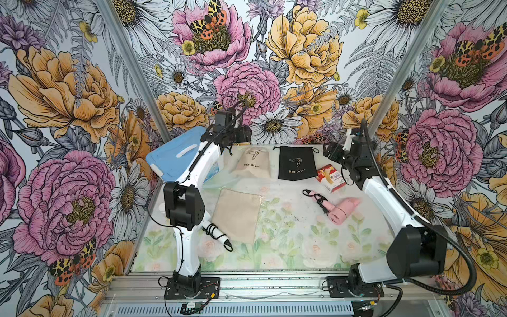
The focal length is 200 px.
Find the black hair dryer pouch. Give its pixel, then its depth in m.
(297, 162), 1.156 m
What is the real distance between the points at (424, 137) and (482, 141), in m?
0.214
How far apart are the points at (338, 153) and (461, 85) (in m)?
0.442
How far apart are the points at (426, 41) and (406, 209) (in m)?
0.749
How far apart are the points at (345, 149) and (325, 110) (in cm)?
42.4
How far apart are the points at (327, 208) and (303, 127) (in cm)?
49.1
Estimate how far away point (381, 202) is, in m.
0.541
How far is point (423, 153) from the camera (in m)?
0.825
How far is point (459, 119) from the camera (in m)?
0.678
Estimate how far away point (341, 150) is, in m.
0.761
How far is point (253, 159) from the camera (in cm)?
108.6
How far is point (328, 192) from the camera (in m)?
1.029
